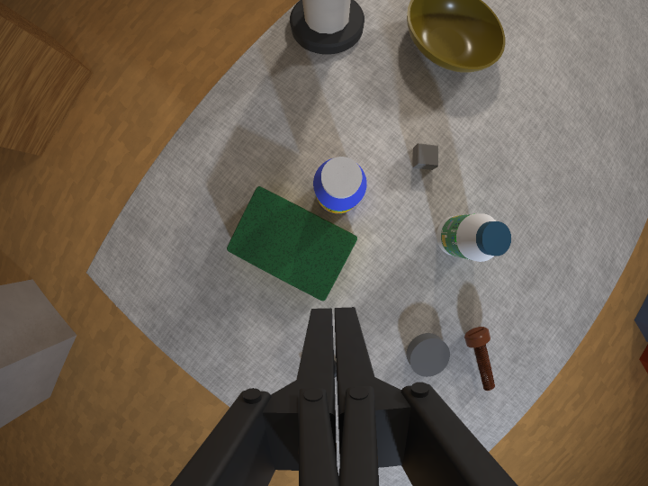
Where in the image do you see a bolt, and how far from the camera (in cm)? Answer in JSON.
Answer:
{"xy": [478, 343], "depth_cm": 33.7}

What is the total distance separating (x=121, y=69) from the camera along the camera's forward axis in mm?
958

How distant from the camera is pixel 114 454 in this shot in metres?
1.03

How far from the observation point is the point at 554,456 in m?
1.00

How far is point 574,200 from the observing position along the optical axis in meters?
0.36

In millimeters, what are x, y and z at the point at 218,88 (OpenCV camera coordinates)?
(-128, -186, 358)

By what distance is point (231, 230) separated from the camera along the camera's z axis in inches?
14.40

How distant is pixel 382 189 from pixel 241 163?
160 mm

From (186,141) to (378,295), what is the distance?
0.944 feet

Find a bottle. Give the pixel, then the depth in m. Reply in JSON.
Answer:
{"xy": [339, 184], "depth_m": 0.239}

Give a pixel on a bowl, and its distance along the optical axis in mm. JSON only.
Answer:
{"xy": [456, 33], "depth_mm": 345}

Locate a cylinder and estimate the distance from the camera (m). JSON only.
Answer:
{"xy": [427, 355], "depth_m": 0.348}

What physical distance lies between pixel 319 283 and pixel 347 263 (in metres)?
0.05

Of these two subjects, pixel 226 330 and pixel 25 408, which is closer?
pixel 226 330

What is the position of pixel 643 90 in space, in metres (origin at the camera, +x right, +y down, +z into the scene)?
(0.558, -0.266, 0.343)

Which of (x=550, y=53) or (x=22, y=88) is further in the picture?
(x=22, y=88)

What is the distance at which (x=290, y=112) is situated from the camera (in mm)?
358

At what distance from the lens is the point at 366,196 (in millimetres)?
361

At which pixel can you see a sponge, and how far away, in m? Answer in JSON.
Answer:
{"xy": [292, 243], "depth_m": 0.332}

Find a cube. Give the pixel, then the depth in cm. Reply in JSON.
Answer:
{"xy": [425, 157], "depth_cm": 33.5}

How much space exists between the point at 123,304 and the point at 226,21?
102.9 cm

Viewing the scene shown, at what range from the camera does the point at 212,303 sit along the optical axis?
14.56 inches

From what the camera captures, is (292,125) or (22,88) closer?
(292,125)
